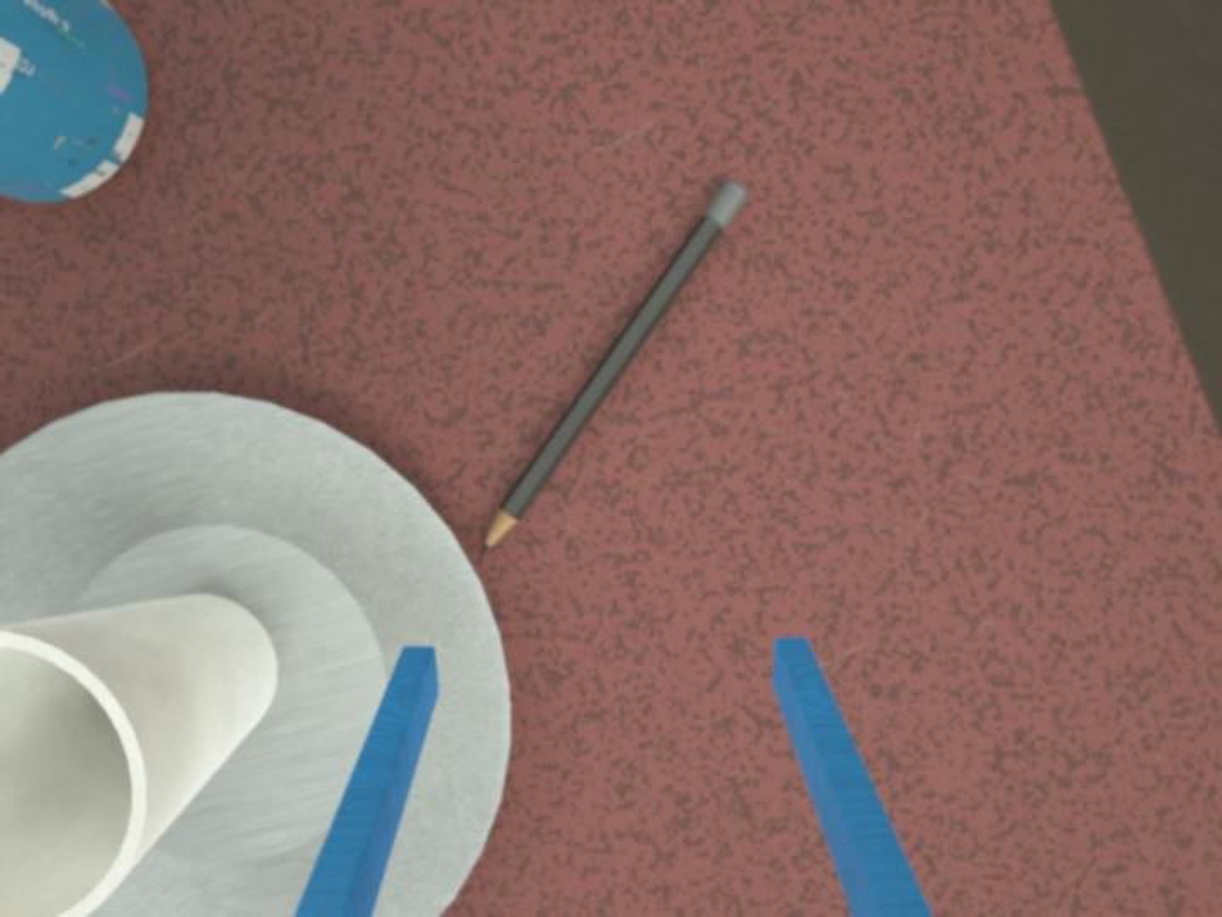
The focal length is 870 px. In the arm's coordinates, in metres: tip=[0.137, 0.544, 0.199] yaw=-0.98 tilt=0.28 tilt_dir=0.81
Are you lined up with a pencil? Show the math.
Pencil: at (618, 359)
Where the gripper would land: (625, 563)
Offset right in the image ≈ -0.001 m
Offset up in the image ≈ 0.062 m
Image right, in the arm's axes = (cos(yaw), sin(yaw)) = (cos(-0.98), sin(-0.98)) = (0.557, -0.830)
Image up, in the arm's axes = (-sin(yaw), cos(yaw)) = (0.830, 0.557)
Move = offset right × image right + offset up × image up = -0.001 × (0.557, -0.830) + 0.062 × (0.830, 0.557) = (0.051, 0.035) m
New position = tip + move = (0.137, 0.544) + (0.051, 0.035) = (0.188, 0.579) m
Distance to move = √(0.051² + 0.035²) = 0.062 m
Lined up (within 0.02 m)? 0.062 ≥ 0.02, so no
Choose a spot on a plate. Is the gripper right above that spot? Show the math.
Plate: at (319, 607)
Where the gripper would land: (625, 563)
Offset right in the image ≈ -0.094 m
Offset up in the image ≈ -0.012 m
Image right, in the arm's axes = (cos(yaw), sin(yaw)) = (cos(-0.98), sin(-0.98)) = (0.557, -0.830)
Image up, in the arm's axes = (-sin(yaw), cos(yaw)) = (0.830, 0.557)
Move = offset right × image right + offset up × image up = -0.094 × (0.557, -0.830) + (-0.012) × (0.830, 0.557) = (-0.062, 0.071) m
New position = tip + move = (0.137, 0.544) + (-0.062, 0.071) = (0.075, 0.615) m
Distance to move = √((-0.062)² + 0.071²) = 0.094 m
Lined up (within 0.02 m)? 0.094 ≥ 0.02, so no
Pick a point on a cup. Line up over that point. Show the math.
Cup: at (75, 756)
Where the gripper would land: (625, 563)
Offset right in the image ≈ -0.150 m
Offset up in the image ≈ -0.045 m
Image right, in the arm's axes = (cos(yaw), sin(yaw)) = (cos(-0.98), sin(-0.98)) = (0.557, -0.830)
Image up, in the arm's axes = (-sin(yaw), cos(yaw)) = (0.830, 0.557)
Move = offset right × image right + offset up × image up = -0.150 × (0.557, -0.830) + (-0.045) × (0.830, 0.557) = (-0.121, 0.099) m
New position = tip + move = (0.137, 0.544) + (-0.121, 0.099) = (0.016, 0.643) m
Distance to move = √((-0.121)² + 0.099²) = 0.156 m
Already lined up (within 0.02 m)? 0.156 ≥ 0.02, so no
